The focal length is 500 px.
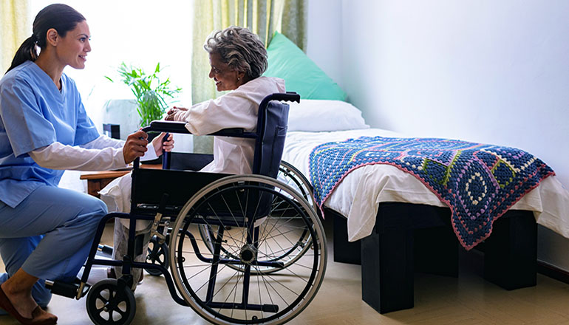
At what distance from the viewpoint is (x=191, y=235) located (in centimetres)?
182

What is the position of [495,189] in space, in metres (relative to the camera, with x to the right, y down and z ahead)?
(0.79, 0.10, 1.87)

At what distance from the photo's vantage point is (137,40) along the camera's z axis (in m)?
3.40

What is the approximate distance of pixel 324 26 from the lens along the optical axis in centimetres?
400

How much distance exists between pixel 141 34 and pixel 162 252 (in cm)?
193

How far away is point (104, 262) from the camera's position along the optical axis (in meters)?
1.62

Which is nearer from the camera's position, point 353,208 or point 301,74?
point 353,208

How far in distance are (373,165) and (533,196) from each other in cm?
66

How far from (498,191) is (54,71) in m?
1.69

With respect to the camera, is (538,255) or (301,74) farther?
(301,74)

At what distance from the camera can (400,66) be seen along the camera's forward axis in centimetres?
322

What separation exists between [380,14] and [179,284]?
2.59 meters

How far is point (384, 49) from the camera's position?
3.41m

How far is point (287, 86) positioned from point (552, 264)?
203cm

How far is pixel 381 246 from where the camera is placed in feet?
5.76

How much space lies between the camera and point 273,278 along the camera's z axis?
7.11 feet

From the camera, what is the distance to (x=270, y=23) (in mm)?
3768

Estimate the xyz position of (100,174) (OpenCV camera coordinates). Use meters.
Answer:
(-1.01, 0.07, 2.72)

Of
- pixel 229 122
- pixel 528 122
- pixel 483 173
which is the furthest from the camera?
pixel 528 122

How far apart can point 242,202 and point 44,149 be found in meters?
0.65

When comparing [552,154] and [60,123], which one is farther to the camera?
[552,154]

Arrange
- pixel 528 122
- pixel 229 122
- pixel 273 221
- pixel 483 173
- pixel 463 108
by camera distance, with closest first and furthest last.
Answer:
pixel 229 122 → pixel 483 173 → pixel 528 122 → pixel 463 108 → pixel 273 221

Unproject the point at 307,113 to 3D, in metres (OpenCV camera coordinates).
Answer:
(0.14, -0.31, 3.17)
